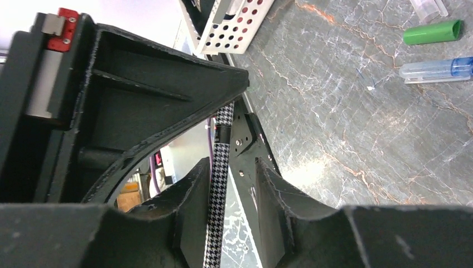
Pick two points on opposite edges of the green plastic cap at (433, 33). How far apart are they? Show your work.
True span ≈ 1.3 cm
Endpoints: (432, 24), (434, 42)
Apparent span = √((434 − 432)² + (42 − 24)²) = 18 px
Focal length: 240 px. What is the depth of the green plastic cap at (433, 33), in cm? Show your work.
Distance from the camera = focal length × true span / apparent span = 240 × 1.3 / 18 = 17.3 cm
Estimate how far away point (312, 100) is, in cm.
27.6
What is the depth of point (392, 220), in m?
0.033
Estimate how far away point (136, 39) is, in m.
0.120
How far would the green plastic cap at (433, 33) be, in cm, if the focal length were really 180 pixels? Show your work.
Distance from the camera = focal length × true span / apparent span = 180 × 1.3 / 18 = 13.0 cm
